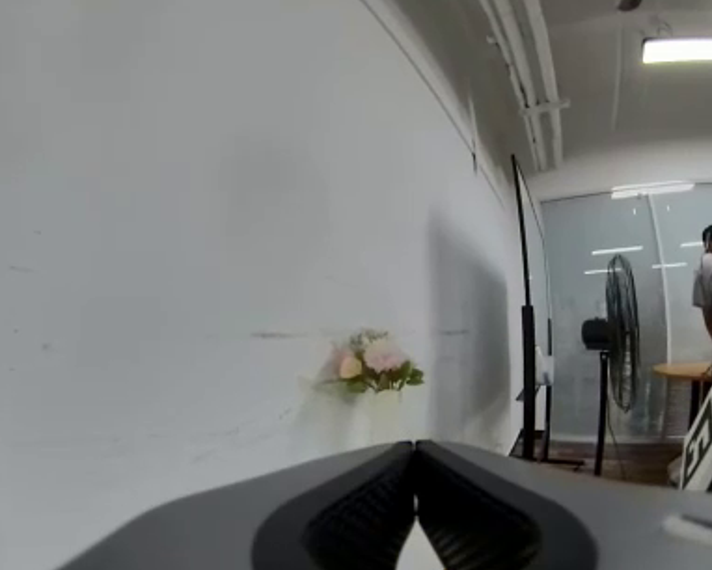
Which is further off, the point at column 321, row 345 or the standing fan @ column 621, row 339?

the standing fan @ column 621, row 339

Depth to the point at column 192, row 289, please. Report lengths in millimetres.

around 373 millimetres

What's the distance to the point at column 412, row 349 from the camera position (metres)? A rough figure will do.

around 0.80 metres

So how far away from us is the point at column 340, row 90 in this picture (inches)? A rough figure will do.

around 26 inches

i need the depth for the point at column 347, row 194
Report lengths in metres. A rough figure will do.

around 0.64 metres

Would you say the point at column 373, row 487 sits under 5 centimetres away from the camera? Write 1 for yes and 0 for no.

0

